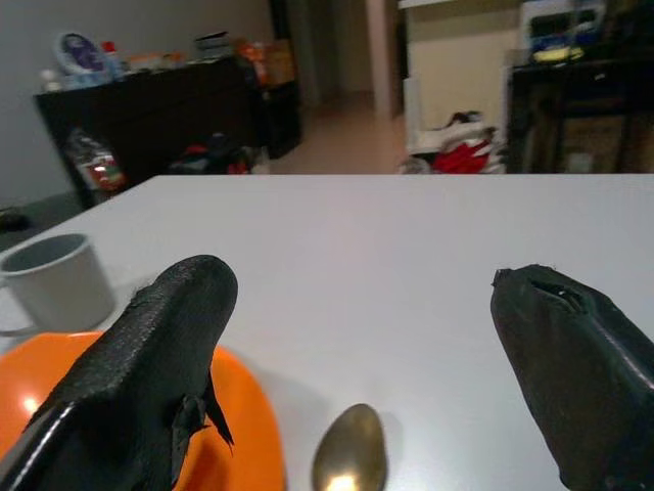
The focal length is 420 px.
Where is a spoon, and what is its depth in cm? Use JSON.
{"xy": [348, 461], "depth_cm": 23.4}
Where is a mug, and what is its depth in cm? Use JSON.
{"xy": [50, 281], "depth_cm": 37.0}
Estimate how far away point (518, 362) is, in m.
0.088
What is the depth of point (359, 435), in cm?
24.6
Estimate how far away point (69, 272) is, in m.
0.376
